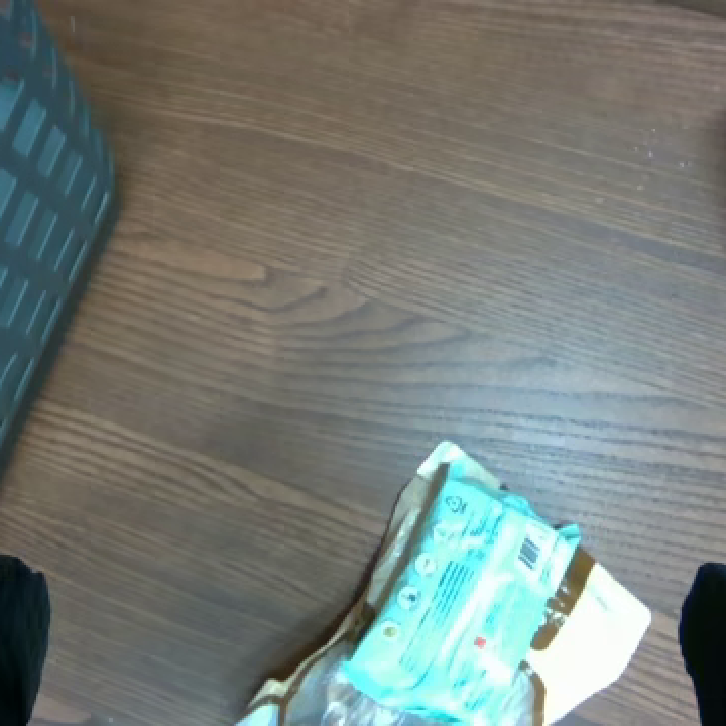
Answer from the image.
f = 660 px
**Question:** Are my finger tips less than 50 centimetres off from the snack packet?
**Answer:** Yes.

